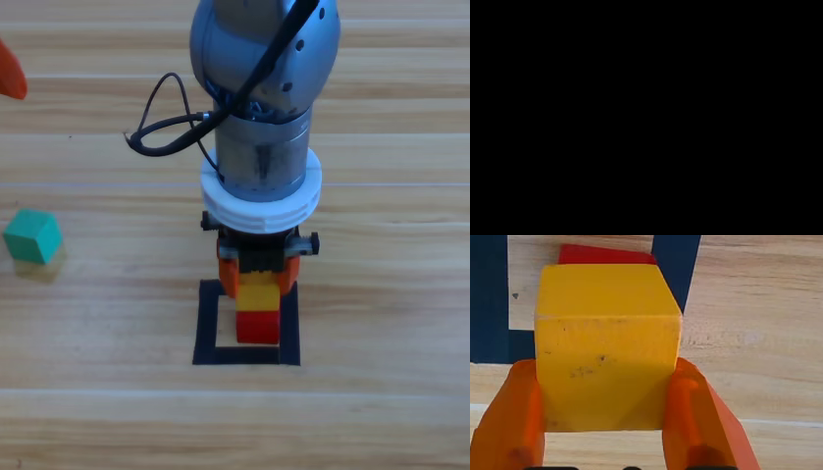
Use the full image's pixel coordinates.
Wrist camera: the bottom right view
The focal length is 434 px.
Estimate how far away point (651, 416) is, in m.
0.136
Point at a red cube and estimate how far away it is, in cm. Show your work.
Position in the image: (606, 255)
Edges: (558, 254), (651, 254)
Span in pixels = 651 − 558 = 93 px
True span ≈ 4.0 cm
Depth = focal length × true span ÷ span in pixels = 434 × 4.0 ÷ 93 = 18.7 cm
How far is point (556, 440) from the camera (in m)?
0.244
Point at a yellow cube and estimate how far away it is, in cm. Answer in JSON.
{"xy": [606, 345], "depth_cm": 12.2}
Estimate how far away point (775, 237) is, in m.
0.182
